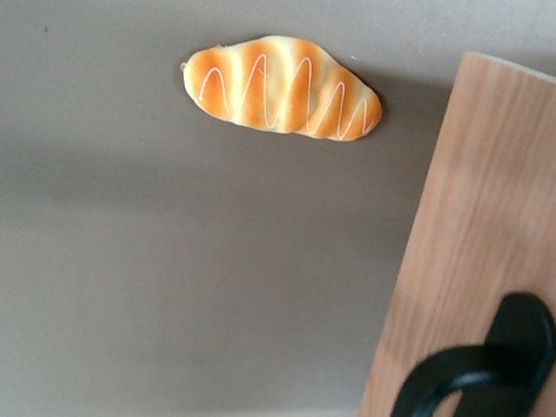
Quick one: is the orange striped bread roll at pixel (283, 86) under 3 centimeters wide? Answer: no
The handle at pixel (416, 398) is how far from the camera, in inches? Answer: 5.9 inches
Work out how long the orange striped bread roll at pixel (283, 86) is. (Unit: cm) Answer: 13.3 centimeters
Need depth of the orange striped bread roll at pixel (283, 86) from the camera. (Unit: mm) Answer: 310 millimeters
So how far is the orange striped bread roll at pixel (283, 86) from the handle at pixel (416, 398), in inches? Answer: 9.0 inches
